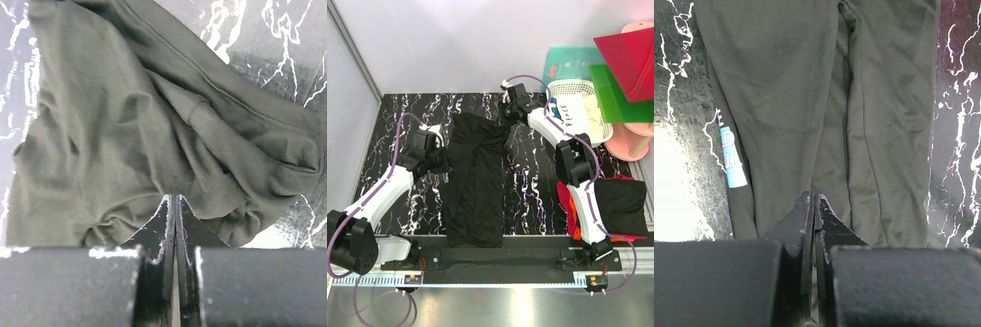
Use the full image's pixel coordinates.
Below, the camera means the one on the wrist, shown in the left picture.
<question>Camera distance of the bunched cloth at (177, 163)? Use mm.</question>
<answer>About 207 mm</answer>
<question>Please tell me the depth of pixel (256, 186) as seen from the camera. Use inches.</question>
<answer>About 7 in</answer>
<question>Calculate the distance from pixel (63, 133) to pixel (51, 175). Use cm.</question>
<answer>About 4 cm</answer>
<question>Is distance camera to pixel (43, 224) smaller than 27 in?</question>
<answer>Yep</answer>
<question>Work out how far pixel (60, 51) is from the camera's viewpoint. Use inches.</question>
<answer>About 9 in</answer>
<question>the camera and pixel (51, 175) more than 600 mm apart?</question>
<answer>Nope</answer>
